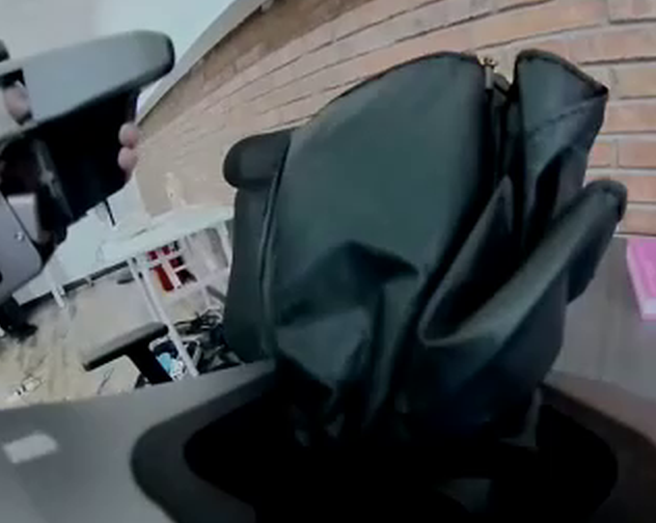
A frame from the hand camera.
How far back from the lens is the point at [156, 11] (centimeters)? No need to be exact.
~114 cm

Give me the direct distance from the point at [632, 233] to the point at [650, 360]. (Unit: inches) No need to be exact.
~12 in

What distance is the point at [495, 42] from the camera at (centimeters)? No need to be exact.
~42 cm

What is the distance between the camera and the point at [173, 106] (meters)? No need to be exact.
~1.77 m

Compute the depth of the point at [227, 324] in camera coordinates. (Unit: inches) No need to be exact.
~38 in

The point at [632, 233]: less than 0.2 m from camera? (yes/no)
No

